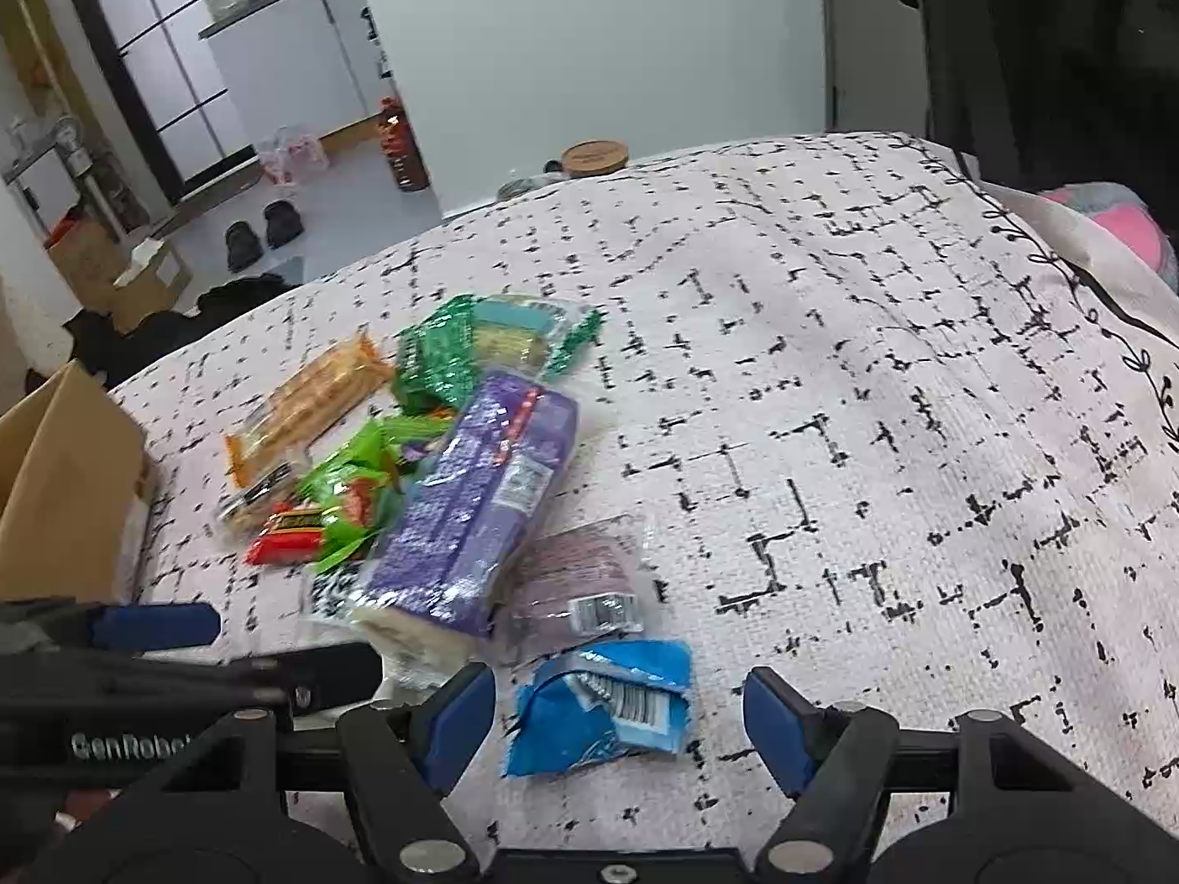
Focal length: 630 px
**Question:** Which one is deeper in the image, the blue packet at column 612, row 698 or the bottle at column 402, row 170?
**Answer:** bottle

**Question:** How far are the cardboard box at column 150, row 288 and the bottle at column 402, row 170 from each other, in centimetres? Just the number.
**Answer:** 83.8

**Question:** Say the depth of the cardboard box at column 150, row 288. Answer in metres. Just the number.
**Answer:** 1.369

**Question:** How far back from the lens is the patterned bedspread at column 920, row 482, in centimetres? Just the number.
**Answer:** 20.4

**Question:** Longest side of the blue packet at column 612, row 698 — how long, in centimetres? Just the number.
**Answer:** 5.0

